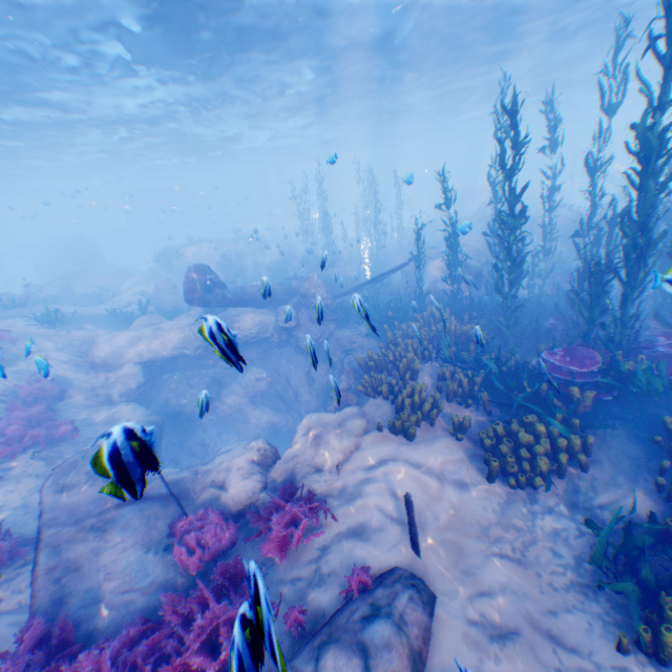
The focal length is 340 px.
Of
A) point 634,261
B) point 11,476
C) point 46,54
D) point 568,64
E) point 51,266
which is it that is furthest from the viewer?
point 51,266

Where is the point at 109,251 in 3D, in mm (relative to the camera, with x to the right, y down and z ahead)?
(-32115, -11996, 47688)

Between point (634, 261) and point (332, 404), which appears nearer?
point (634, 261)

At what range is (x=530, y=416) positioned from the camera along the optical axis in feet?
21.1

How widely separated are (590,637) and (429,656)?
1993mm

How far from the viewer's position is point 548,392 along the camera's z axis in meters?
6.74

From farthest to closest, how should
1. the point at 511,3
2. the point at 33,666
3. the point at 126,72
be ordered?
1. the point at 126,72
2. the point at 511,3
3. the point at 33,666

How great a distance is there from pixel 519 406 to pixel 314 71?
2233cm

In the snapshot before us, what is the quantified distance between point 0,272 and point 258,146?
121 ft

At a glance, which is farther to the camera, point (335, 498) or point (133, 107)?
point (133, 107)

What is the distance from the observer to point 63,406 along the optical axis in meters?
12.5

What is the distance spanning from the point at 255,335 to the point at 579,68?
3343 centimetres

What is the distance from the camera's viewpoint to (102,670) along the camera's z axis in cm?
382

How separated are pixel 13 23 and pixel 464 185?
34.7 m

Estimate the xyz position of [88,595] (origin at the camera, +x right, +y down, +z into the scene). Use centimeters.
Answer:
(-365, 383, 495)

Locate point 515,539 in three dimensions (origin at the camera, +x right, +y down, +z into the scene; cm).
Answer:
(285, 324, 535)

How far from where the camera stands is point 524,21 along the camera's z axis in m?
17.5

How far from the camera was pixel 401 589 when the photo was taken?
4555 mm

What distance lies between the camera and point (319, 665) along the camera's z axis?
144 inches

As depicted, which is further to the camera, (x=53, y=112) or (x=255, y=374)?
(x=53, y=112)

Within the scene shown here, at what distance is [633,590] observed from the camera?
4.14m

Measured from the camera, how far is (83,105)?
20.4 m

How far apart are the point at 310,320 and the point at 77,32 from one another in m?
14.5
